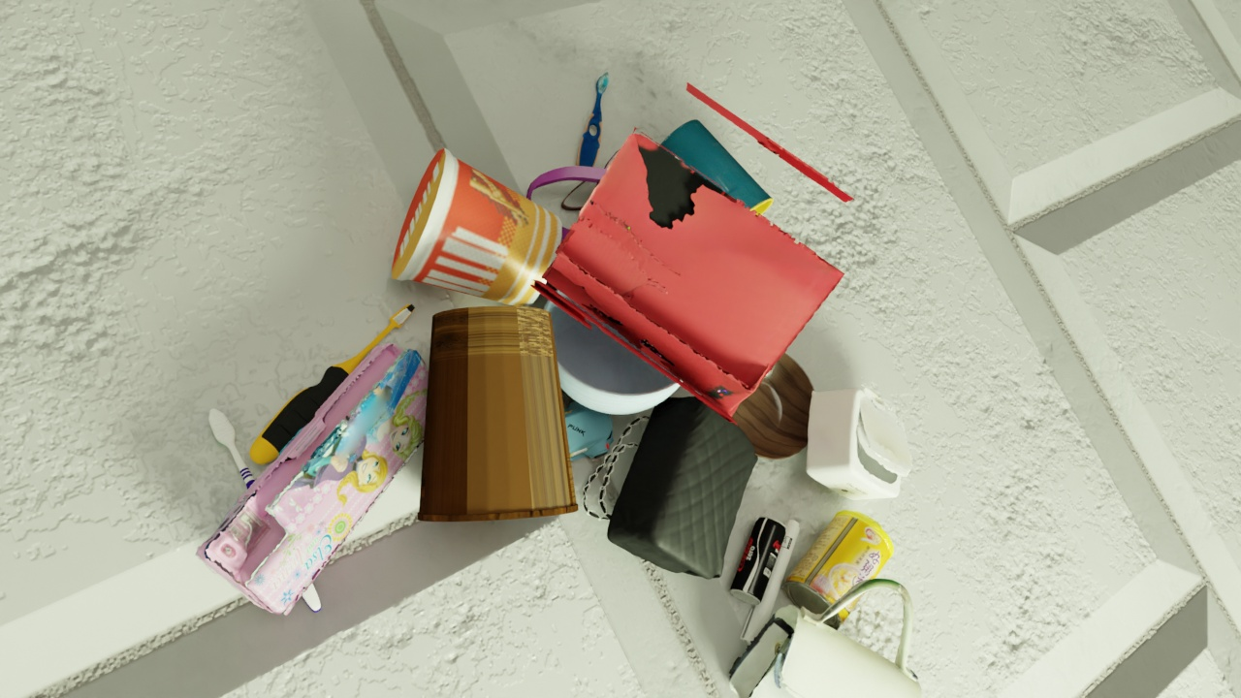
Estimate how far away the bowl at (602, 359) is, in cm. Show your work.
Edge pixels: (541, 306), (671, 396)
Actual size ≈ 14.9 cm
Size in pixels = √((671 - 541)² + (396 - 306)²) = 158 px
Focal length ≈ 890 px
Distance from the camera = focal length · actual size / size in pixels = 890 · 14.9 / 158 = 83.9 cm
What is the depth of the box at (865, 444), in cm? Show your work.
Edge pixels: (858, 388), (858, 499)
Actual size ≈ 11.3 cm
Size in pixels = 499 - 388 = 111 px
Distance from the camera = focal length · actual size / size in pixels = 890 · 11.3 / 111 = 90.6 cm
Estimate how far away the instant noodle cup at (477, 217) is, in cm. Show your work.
Edge pixels: (408, 207), (548, 268)
Actual size ≈ 14.0 cm
Size in pixels = √((548 - 408)² + (268 - 207)²) = 153 px
Distance from the camera = focal length · actual size / size in pixels = 890 · 14.0 / 153 = 81.4 cm
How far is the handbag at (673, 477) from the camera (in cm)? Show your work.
Edge pixels: (716, 413), (657, 565)
Actual size ≈ 15.5 cm
Size in pixels = √((716 - 657)² + (565 - 413)²) = 163 px
Distance from the camera = focal length · actual size / size in pixels = 890 · 15.5 / 163 = 84.6 cm
